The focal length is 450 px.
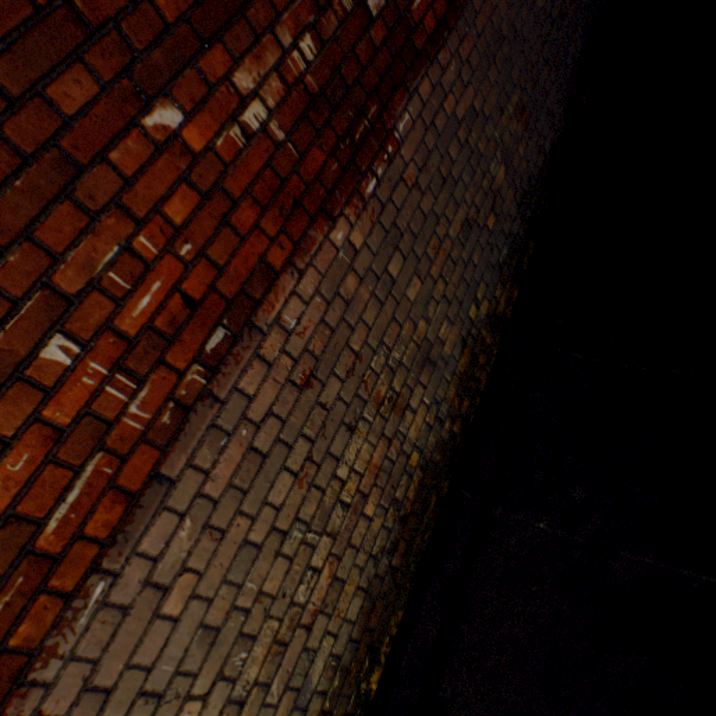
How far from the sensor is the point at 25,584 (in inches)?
49.5

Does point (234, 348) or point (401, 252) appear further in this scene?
point (401, 252)

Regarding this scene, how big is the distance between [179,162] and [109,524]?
3.82 ft

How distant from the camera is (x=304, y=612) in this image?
1.93 metres

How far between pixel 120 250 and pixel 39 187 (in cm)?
23

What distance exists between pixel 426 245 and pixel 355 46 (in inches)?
38.2

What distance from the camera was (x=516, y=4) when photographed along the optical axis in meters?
3.24

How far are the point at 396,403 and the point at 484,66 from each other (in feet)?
7.52

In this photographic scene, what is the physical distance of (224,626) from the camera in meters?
1.67

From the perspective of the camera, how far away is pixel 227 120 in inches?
65.3

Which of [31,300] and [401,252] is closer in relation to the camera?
[31,300]

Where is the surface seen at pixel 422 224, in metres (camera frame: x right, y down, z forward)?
(0.37, -0.73, 2.50)

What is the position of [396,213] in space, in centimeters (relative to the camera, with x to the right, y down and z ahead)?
(21, -74, 234)

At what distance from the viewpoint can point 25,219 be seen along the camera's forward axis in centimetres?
124

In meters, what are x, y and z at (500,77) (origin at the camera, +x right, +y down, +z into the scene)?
(0.99, -1.92, 3.10)

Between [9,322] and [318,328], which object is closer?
[9,322]

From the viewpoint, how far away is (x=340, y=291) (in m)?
2.07

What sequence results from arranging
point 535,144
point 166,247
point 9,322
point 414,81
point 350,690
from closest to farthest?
point 9,322, point 166,247, point 350,690, point 414,81, point 535,144

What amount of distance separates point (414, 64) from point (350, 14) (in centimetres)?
48

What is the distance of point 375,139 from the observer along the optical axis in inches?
87.7

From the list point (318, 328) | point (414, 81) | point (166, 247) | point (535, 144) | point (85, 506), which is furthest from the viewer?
point (535, 144)

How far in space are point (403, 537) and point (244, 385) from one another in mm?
1298

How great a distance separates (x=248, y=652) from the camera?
174 cm
